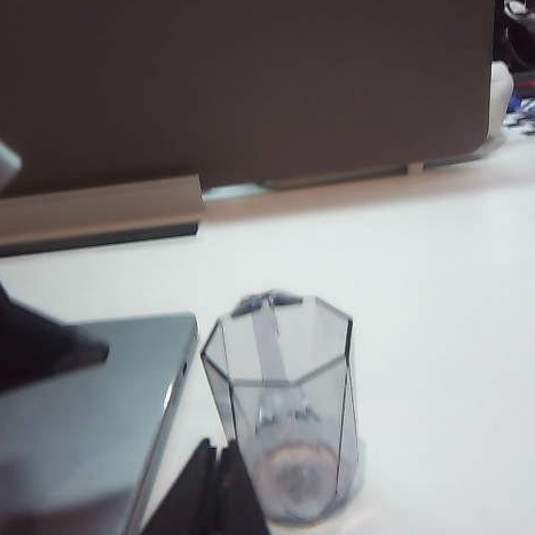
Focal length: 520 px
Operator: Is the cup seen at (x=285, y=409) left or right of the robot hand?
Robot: right
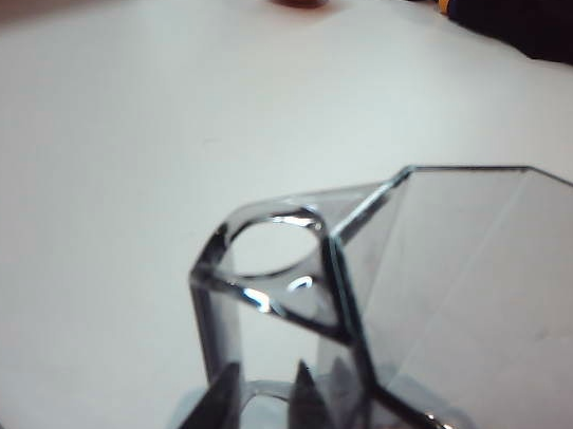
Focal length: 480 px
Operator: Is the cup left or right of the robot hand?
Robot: right
